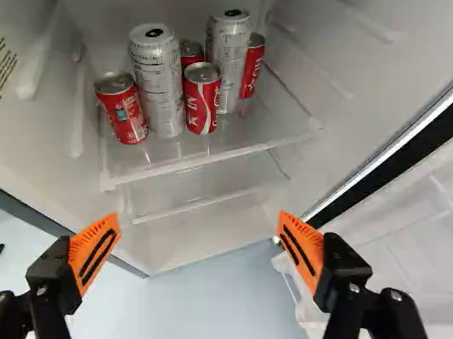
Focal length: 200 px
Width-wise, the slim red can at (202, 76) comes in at 5.0 centimetres.
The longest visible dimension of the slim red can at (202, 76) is 11.2 centimetres.
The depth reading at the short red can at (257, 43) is 34.2 centimetres.
